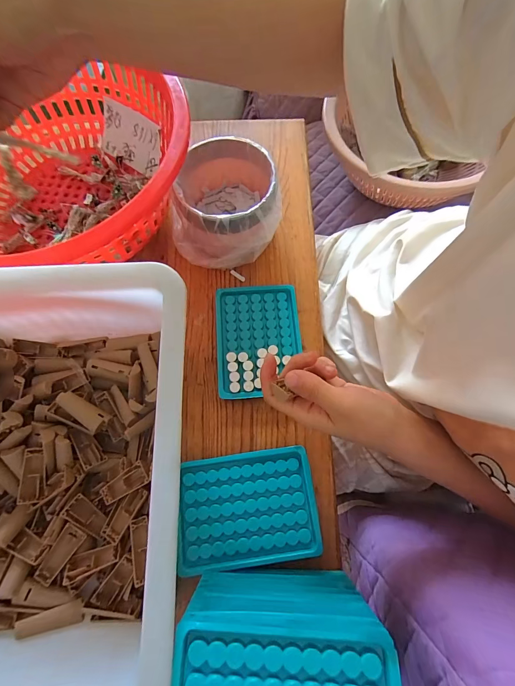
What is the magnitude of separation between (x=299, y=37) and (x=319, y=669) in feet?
1.421

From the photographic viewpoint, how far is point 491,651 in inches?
7.13

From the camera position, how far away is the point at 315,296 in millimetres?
394

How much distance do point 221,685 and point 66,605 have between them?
0.170 metres

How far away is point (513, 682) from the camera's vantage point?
16.2 cm

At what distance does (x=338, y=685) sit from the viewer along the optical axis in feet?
0.603

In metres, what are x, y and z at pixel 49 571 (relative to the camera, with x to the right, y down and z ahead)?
(-0.183, 0.202, 0.279)

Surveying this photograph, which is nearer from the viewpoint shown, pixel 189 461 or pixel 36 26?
pixel 36 26

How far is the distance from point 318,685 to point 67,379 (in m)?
0.323

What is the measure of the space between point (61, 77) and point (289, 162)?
298mm

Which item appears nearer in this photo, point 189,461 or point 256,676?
point 256,676

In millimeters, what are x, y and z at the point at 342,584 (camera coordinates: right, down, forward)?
(71, 201, 263)

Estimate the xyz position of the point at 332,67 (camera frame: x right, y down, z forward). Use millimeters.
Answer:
(62, -227, 260)

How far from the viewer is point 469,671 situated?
181mm

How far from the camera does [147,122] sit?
1.356 feet

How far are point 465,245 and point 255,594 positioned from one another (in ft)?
0.994

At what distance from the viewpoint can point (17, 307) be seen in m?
0.289

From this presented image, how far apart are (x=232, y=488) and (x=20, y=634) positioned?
0.203m

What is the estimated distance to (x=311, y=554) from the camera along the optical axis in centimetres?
28.7

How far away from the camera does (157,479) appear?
0.907ft

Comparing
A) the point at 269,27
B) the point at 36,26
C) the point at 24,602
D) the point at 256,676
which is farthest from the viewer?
the point at 24,602

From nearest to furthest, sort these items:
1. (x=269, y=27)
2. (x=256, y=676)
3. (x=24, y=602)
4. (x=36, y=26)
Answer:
(x=256, y=676), (x=36, y=26), (x=269, y=27), (x=24, y=602)

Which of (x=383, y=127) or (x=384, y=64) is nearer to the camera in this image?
(x=384, y=64)
